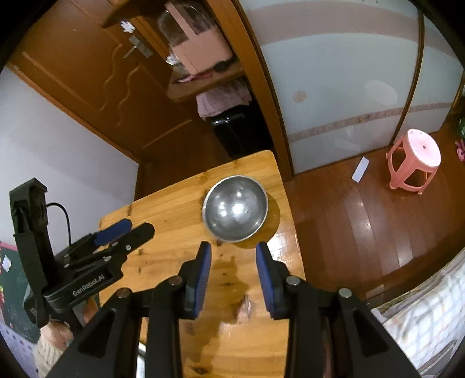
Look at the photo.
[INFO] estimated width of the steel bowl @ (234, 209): 11.0 centimeters
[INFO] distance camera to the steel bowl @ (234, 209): 30.8 centimeters
